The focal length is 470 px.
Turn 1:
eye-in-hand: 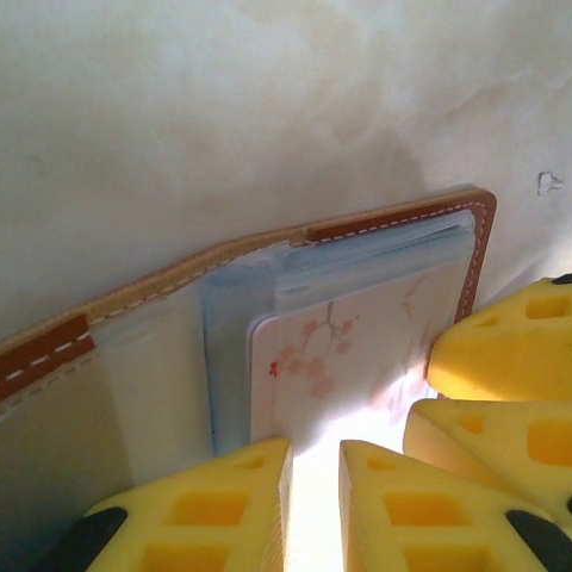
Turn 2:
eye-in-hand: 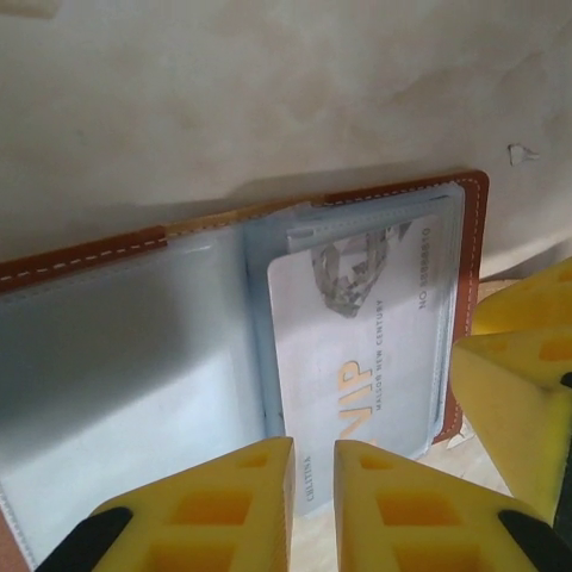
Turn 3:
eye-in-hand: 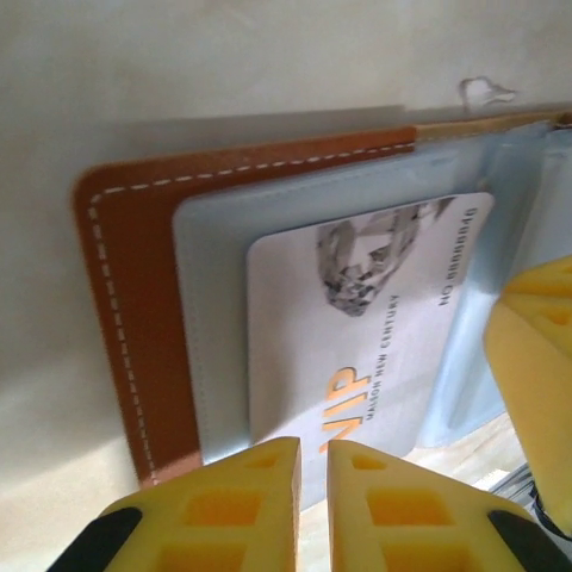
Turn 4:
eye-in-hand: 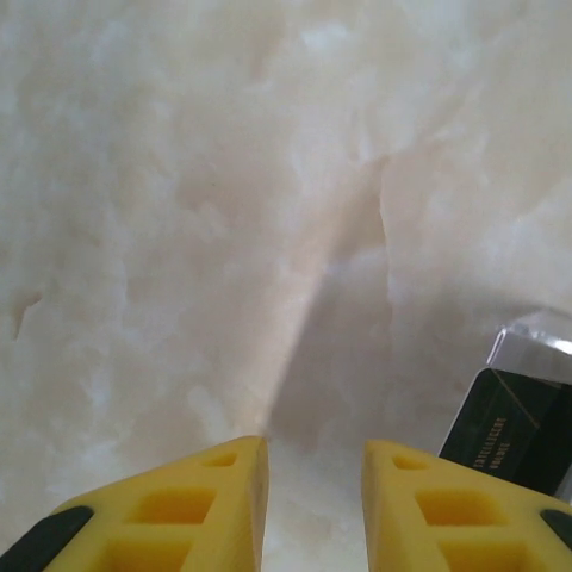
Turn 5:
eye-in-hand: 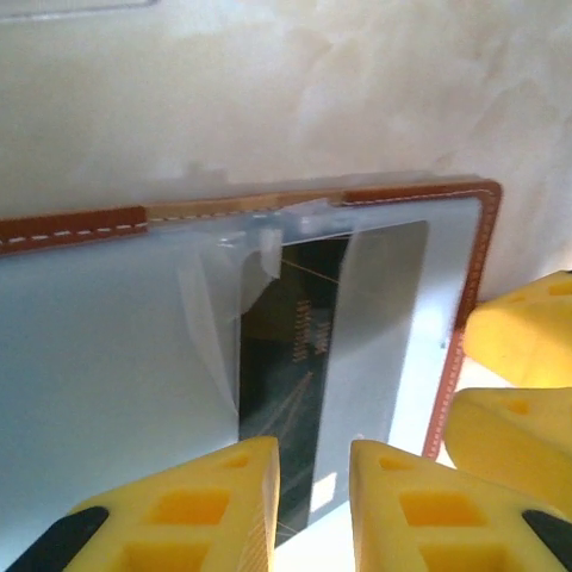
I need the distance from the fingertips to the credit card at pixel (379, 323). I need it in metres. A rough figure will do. 0.05 metres
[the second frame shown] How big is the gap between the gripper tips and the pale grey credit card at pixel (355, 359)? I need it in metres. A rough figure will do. 0.04 metres
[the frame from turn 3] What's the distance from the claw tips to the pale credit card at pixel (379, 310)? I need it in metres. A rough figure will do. 0.03 metres
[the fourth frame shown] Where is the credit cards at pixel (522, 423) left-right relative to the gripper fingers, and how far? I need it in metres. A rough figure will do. right by 0.05 metres
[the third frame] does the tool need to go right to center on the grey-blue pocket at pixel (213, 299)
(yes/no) no
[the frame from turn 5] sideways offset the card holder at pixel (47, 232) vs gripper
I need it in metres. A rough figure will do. left by 0.04 metres
